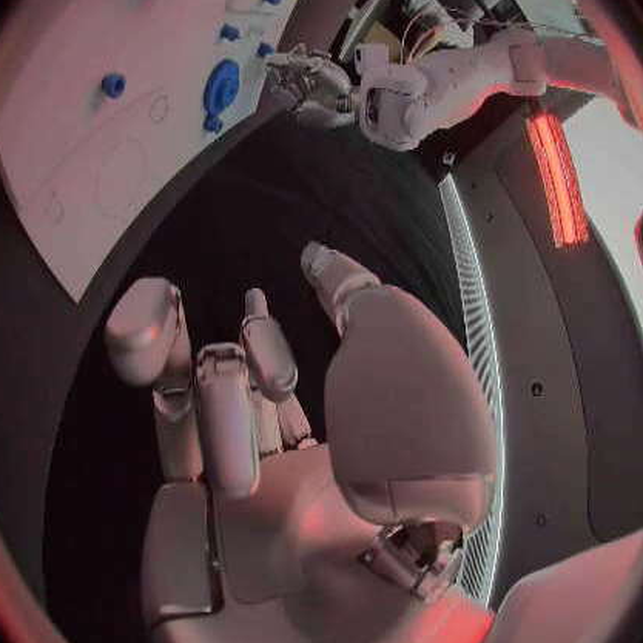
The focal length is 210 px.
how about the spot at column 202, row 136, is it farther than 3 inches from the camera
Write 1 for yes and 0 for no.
1

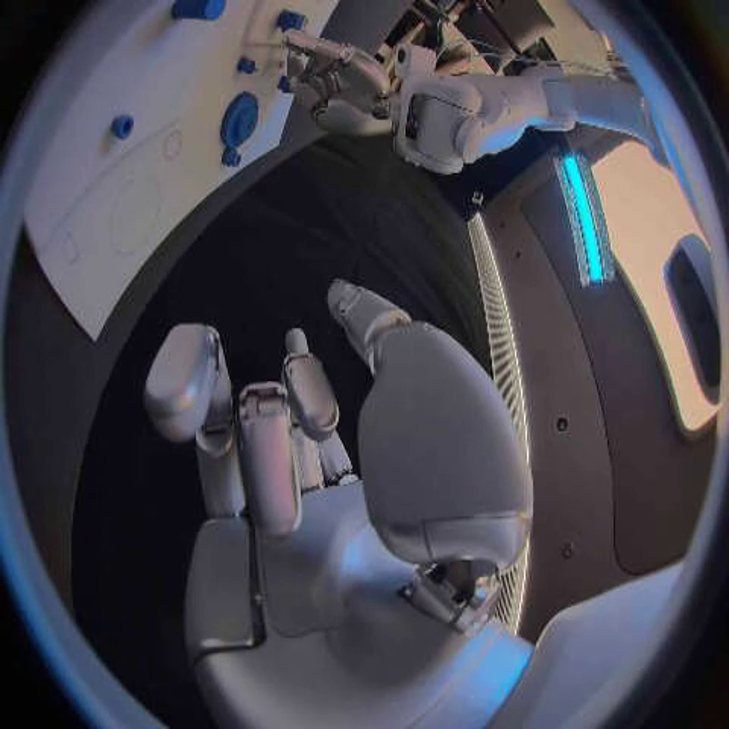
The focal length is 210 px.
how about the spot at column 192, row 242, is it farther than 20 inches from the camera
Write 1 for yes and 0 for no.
0

